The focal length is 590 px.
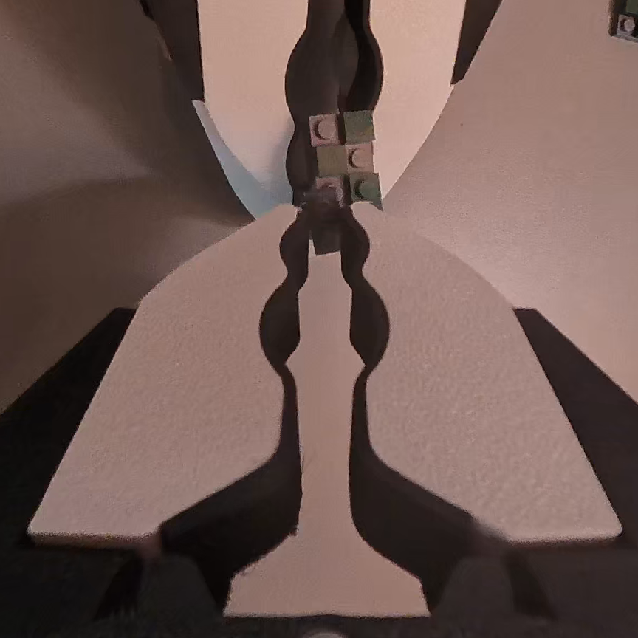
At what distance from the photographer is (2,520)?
68mm

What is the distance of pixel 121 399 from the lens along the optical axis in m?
0.082

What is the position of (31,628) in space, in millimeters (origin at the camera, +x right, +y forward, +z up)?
(-27, 60, -28)

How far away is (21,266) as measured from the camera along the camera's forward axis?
200 mm

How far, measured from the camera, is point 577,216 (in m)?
0.239

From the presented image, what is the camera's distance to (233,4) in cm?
12.9

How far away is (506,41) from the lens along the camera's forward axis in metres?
0.221

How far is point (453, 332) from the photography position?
0.091m

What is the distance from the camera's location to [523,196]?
0.233m

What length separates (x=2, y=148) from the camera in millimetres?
193
